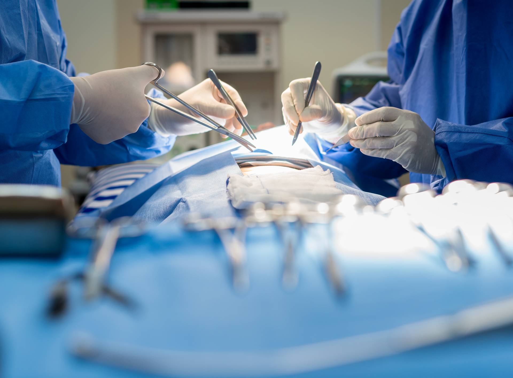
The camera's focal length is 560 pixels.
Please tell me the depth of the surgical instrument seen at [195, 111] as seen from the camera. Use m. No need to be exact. 0.82 m.
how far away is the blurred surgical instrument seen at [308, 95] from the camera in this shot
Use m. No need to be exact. 0.86 m.
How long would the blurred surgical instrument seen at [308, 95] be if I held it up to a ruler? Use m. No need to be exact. 0.13 m.
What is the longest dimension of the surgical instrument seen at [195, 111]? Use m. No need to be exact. 0.21 m.
